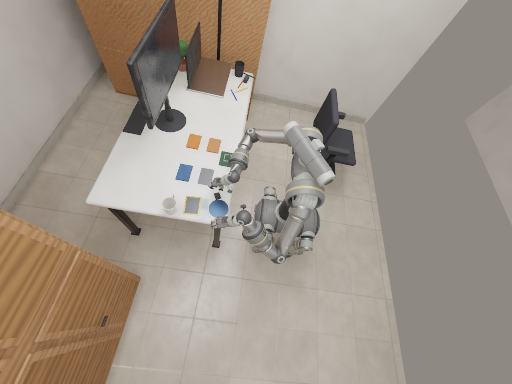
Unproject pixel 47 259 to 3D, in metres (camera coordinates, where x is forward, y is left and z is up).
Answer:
(0.815, 0.744, -0.241)

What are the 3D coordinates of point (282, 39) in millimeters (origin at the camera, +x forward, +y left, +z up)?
(2460, -285, 1643)

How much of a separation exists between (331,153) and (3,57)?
2698 millimetres

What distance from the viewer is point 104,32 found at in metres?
2.158

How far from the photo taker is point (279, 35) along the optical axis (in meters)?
2.429

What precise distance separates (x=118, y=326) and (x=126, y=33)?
2.498m

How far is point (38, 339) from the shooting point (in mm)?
846

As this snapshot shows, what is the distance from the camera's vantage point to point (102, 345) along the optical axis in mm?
1384

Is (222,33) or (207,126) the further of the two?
(222,33)

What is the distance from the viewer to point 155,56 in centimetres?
123.2

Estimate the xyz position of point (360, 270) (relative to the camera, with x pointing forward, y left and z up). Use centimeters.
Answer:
(228.9, -104.7, -78.7)

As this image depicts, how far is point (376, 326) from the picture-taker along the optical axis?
207.3 cm

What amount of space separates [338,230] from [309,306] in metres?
0.838

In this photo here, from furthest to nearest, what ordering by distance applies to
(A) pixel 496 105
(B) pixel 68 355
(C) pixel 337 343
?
(A) pixel 496 105, (C) pixel 337 343, (B) pixel 68 355

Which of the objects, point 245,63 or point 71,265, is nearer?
point 71,265

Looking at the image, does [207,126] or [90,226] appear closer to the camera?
[207,126]

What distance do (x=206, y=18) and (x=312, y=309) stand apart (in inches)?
106.53

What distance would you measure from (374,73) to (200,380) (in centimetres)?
345.3

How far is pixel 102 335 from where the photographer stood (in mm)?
1394

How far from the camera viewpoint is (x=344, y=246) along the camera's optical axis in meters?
2.378

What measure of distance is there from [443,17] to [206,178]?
266.2cm

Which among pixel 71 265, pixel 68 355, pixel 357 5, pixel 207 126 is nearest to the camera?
pixel 71 265

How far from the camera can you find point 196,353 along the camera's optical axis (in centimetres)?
175.2
